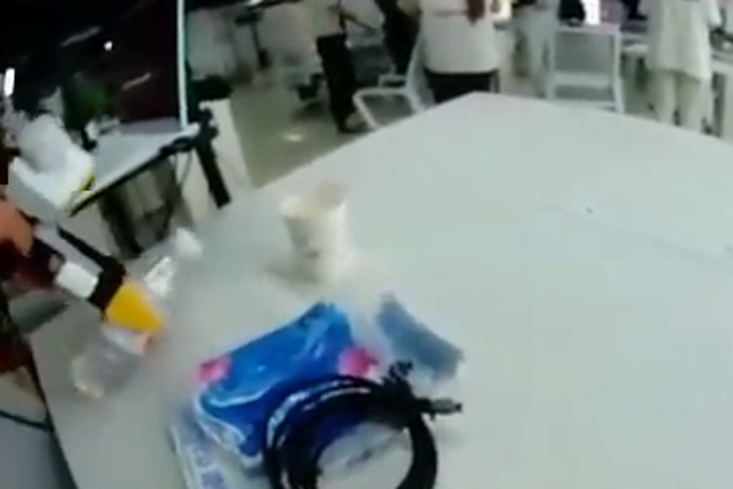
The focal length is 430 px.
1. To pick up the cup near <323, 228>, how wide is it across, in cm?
Something like 6 centimetres.
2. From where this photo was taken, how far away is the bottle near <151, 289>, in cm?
Approximately 33 centimetres.
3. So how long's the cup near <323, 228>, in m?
About 0.09 metres.
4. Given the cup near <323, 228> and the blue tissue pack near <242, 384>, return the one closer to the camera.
The blue tissue pack, by the look of it.
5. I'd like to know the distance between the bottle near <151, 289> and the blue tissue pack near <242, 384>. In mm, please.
That's roughly 115 millimetres.
